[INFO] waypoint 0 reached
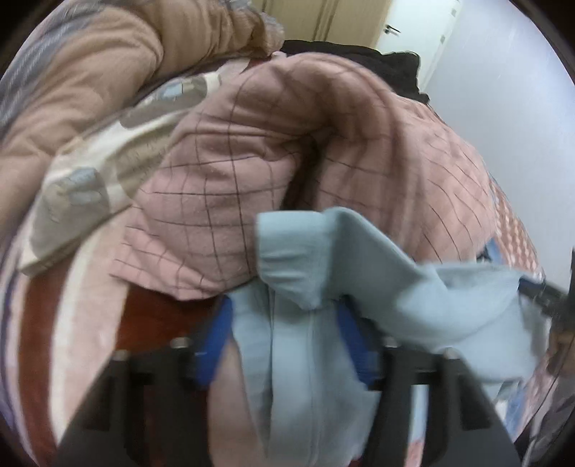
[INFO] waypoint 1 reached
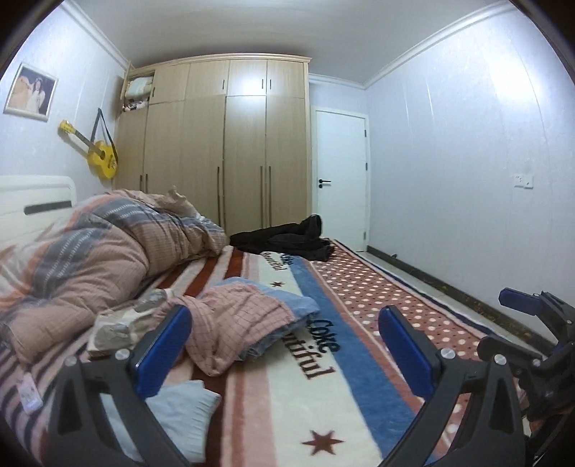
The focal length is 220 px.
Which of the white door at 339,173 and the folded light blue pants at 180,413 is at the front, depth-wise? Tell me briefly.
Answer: Closer: the folded light blue pants
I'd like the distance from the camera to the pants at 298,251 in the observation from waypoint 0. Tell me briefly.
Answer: Roughly 90mm.
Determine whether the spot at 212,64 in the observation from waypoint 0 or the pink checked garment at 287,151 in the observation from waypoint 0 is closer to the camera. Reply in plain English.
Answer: Closer: the pink checked garment at 287,151 in the observation from waypoint 0
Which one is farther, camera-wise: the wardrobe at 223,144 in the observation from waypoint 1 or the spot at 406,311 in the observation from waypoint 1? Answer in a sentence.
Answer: The more distant is the wardrobe at 223,144 in the observation from waypoint 1.
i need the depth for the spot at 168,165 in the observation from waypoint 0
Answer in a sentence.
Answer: The camera is 108mm from the spot at 168,165 in the observation from waypoint 0.
